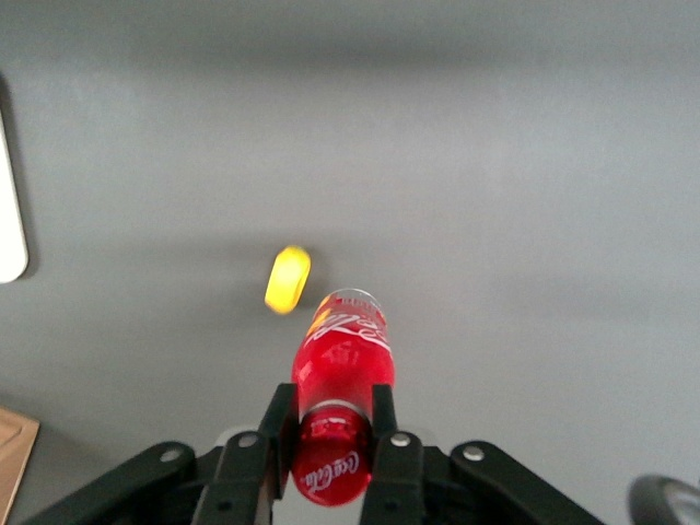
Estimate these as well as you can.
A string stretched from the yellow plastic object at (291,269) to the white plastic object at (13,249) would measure 0.361 metres.
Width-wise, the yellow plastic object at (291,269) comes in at 0.043 metres.
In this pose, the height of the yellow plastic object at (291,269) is 0.043 metres.
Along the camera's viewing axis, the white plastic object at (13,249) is 0.529 metres out.
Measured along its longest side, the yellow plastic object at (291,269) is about 0.083 metres.
